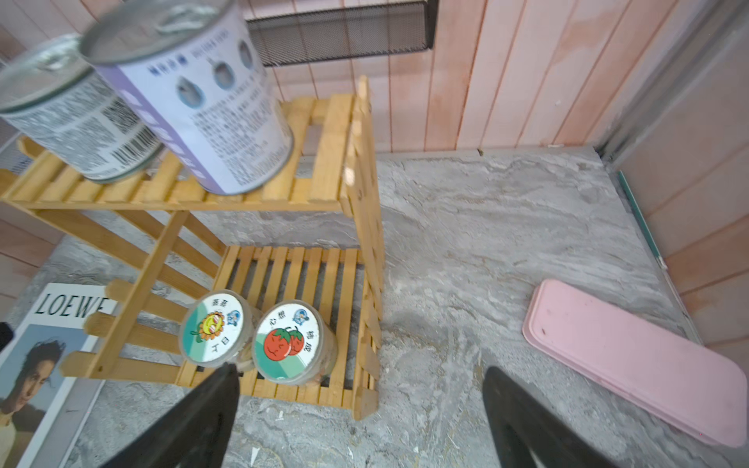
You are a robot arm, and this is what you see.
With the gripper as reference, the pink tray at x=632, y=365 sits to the right.
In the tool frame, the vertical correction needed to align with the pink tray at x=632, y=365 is 18.1 centimeters down.
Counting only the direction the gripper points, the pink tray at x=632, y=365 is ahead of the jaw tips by 14.9 centimeters.
